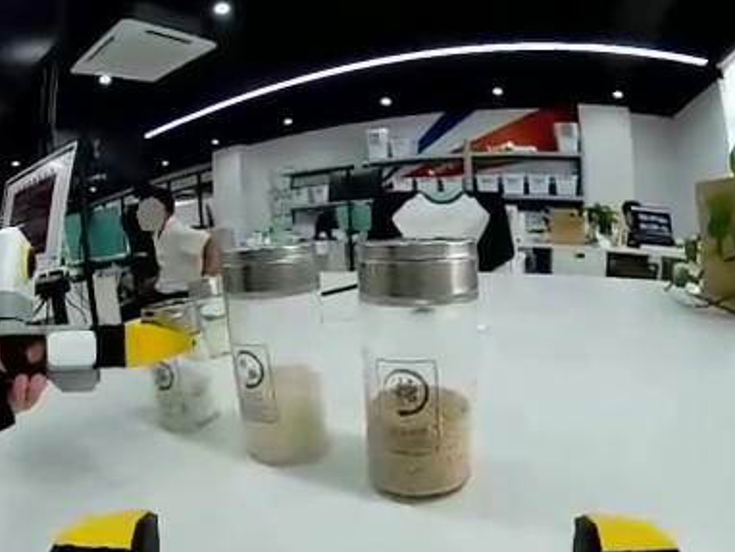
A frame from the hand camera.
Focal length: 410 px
Which horizontal direction in the frame leads the ribbed steel cap at (405, 272) to the seasoning bottle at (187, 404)?
Options: right | left
=> left
Would getting the ribbed steel cap at (405, 272) to the seasoning bottle involve moving it closer to the camera or farther from the camera?
Options: farther | closer
=> farther
Against the seasoning bottle, is the ribbed steel cap at (405, 272) down or up in the picture?
Options: down | up
=> up
Is the ribbed steel cap at (405, 272) skinnier than 1.1 centimeters?
Options: Yes | No
=> No
